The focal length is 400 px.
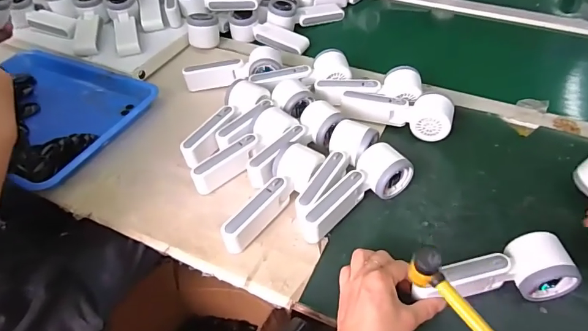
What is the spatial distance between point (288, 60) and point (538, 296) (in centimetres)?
53.0

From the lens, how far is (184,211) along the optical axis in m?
0.538

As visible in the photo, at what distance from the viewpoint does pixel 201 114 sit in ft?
2.225

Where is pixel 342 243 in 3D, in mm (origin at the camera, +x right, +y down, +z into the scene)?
(60, 95, 491)

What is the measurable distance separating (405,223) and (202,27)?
0.532 metres

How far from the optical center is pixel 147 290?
2.715 feet

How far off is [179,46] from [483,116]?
56.4cm

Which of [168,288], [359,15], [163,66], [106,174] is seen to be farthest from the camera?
[359,15]

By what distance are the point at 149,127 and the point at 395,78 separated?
399 mm

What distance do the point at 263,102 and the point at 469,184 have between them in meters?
0.316

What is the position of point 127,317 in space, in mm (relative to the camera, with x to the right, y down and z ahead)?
(-325, 297, 797)

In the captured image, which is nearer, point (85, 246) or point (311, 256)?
point (311, 256)

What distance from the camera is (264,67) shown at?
0.683 meters

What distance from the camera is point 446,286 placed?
35.5 centimetres

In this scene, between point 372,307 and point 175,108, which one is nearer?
point 372,307

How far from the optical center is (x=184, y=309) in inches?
38.65

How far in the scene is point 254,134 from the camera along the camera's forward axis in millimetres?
571

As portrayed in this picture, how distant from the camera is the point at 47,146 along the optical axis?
1.976 feet

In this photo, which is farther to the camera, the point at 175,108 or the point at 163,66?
the point at 163,66

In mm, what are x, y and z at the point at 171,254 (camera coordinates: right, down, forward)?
(-148, 108, 493)

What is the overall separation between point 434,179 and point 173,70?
0.507 m

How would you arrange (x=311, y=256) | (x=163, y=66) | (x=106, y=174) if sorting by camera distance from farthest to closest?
(x=163, y=66) → (x=106, y=174) → (x=311, y=256)

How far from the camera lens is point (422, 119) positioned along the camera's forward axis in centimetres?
58.6
